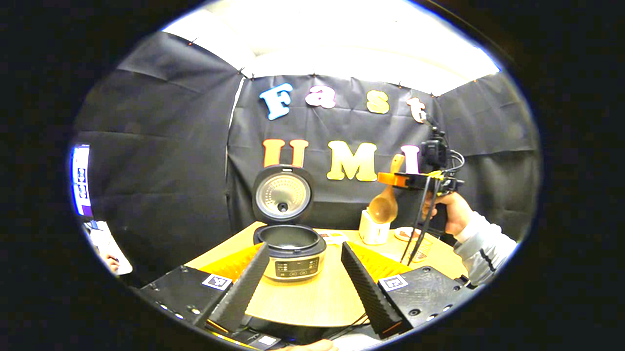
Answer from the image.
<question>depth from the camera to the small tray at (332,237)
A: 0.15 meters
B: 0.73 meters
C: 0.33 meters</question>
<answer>B</answer>
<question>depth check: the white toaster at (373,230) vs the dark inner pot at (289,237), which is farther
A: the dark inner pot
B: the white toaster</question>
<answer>B</answer>
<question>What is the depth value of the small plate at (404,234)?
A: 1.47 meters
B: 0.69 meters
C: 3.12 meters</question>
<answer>B</answer>
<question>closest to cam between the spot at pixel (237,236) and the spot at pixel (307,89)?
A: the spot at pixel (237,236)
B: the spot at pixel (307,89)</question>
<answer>A</answer>
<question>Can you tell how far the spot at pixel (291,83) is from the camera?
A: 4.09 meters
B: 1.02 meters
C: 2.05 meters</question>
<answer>B</answer>
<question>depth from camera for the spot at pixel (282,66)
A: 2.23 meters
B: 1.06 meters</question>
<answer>B</answer>
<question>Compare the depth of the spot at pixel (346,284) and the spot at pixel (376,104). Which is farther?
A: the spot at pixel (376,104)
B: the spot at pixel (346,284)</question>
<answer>A</answer>
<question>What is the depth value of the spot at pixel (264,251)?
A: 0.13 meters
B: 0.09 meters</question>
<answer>A</answer>
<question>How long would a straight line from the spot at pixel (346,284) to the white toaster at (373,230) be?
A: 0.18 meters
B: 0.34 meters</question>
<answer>B</answer>
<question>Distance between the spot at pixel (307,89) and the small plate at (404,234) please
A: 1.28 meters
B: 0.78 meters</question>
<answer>A</answer>
